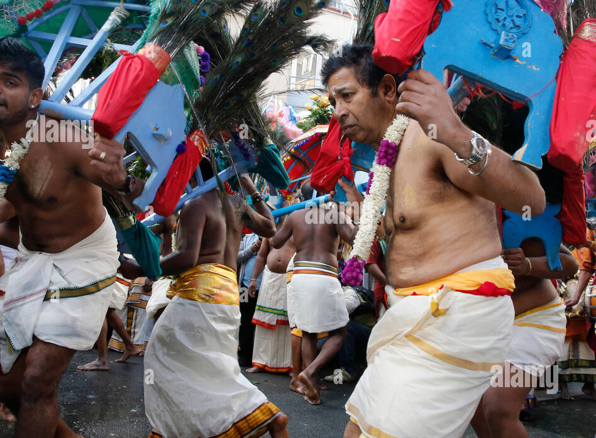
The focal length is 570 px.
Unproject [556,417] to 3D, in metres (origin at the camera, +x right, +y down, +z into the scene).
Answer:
(2.43, 1.87, 5.18)

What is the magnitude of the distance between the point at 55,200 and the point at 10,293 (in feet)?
1.62

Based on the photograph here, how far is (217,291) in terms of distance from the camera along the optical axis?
366 cm

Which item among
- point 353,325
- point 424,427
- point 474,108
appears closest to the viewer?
point 424,427

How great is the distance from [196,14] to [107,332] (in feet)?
20.2

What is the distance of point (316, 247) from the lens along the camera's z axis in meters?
5.90

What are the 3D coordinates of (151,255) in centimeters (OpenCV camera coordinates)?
(-88, 22, 354)

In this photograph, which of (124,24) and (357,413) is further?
(124,24)

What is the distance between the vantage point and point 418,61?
7.48ft

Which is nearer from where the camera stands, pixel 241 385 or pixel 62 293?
pixel 62 293

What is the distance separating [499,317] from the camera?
6.46ft

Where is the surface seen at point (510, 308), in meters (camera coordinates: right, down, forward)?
(0.77, 0.33, 2.03)

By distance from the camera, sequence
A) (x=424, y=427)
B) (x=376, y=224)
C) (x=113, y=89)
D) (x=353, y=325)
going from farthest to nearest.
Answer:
1. (x=353, y=325)
2. (x=113, y=89)
3. (x=376, y=224)
4. (x=424, y=427)

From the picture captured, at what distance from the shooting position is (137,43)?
118 inches

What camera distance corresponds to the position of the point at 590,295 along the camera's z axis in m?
6.12

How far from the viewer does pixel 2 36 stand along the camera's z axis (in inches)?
142

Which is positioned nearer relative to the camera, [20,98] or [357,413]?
[357,413]

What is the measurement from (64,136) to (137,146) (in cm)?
38

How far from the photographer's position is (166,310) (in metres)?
3.65

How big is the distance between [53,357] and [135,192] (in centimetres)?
87

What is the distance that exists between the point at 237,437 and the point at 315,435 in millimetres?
970

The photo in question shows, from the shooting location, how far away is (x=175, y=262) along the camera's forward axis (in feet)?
11.8

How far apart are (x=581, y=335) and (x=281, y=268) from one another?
346cm
